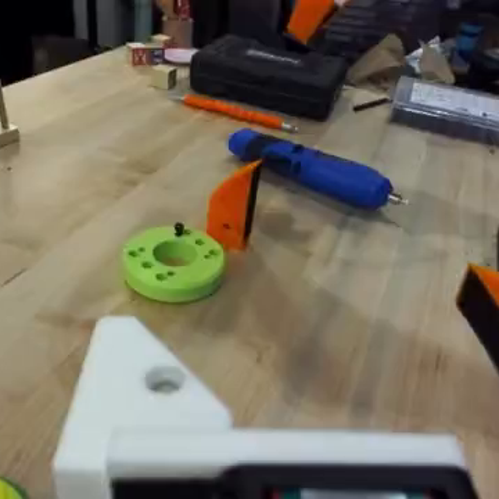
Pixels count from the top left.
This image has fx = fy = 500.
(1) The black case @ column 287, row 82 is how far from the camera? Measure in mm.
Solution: Around 757mm.
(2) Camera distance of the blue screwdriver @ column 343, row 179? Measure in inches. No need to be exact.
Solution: Somewhere near 22in.
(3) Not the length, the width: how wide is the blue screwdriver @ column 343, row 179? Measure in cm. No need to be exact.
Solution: About 4cm across.
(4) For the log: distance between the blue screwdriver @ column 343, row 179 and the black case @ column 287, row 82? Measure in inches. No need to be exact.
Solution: Straight line: 11in.
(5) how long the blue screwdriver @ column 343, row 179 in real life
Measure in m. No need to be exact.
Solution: It's 0.22m long.
